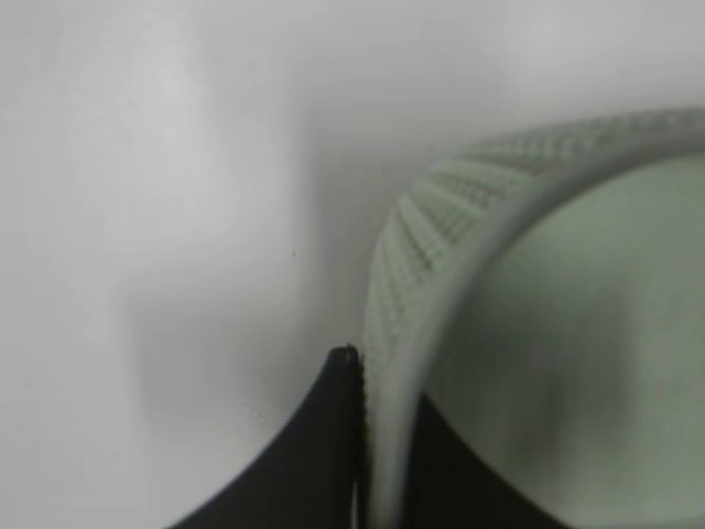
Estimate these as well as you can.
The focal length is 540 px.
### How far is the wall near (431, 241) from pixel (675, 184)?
about 6.9 centimeters

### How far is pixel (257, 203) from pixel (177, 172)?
about 2.4 centimeters

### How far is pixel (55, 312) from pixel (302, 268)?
about 7.5 centimeters

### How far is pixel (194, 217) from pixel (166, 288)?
about 2.4 centimeters

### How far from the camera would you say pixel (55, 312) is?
about 16.3 centimeters

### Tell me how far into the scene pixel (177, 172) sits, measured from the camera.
about 15.5 centimeters

